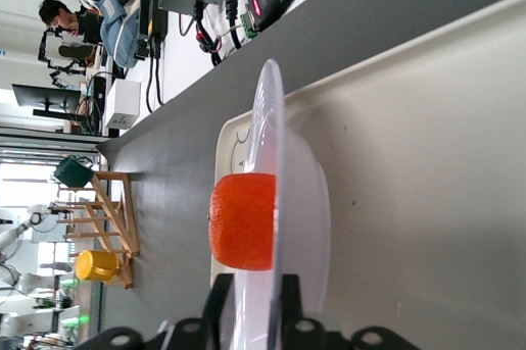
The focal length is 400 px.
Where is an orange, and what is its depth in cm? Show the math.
Position in the image: (242, 205)
Edge pixels: (239, 268), (243, 173)
Size in the image = √((243 − 239)² + (268 − 173)²) = 95 px
Physical size ≈ 5.8 cm
Depth = focal length × physical size / size in the image = 400 × 5.8 / 95 = 24.4 cm
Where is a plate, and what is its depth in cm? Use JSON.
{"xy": [292, 159], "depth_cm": 18.5}
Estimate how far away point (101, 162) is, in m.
1.420
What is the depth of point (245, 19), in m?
0.408
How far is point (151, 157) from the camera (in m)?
0.803
